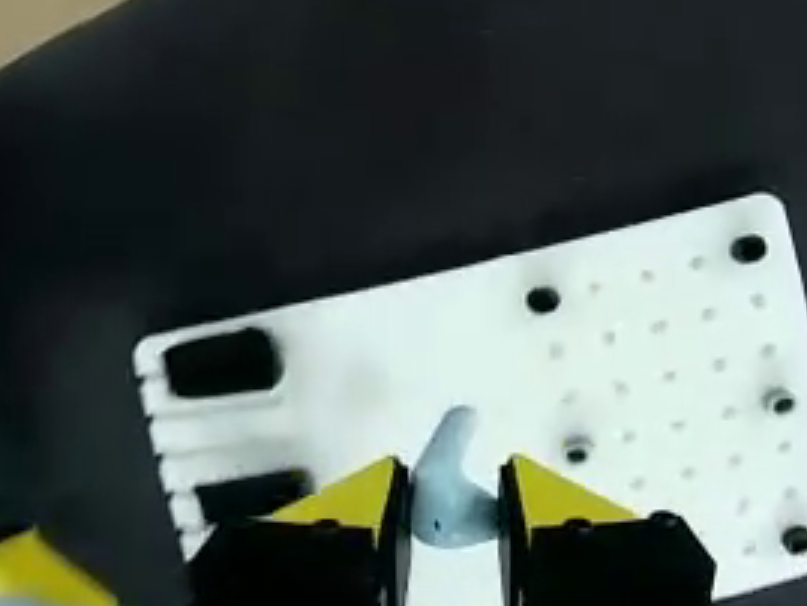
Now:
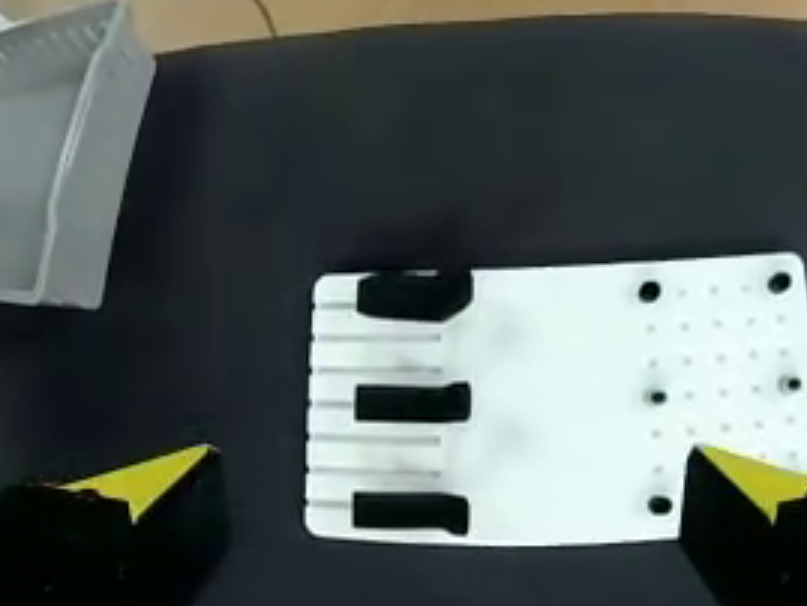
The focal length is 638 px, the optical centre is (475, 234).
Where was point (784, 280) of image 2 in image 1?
[755, 243]
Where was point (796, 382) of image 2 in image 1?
[788, 395]
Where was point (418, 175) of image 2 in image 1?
[219, 180]
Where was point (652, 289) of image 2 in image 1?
[545, 295]
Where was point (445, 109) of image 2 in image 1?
[236, 78]
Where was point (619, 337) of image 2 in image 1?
[513, 369]
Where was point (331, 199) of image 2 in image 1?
[136, 236]
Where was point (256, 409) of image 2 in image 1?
[132, 503]
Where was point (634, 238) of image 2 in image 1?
[515, 210]
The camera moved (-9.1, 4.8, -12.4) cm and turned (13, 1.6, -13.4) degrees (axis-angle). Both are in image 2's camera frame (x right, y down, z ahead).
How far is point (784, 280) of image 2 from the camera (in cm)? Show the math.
Same point in image 1: (755, 243)
Lens distortion: too large to triangulate
Depth ≈ 33.4 cm
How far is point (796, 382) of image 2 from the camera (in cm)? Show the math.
Same point in image 1: (788, 395)
Lens distortion: too large to triangulate
Depth ≈ 31.3 cm
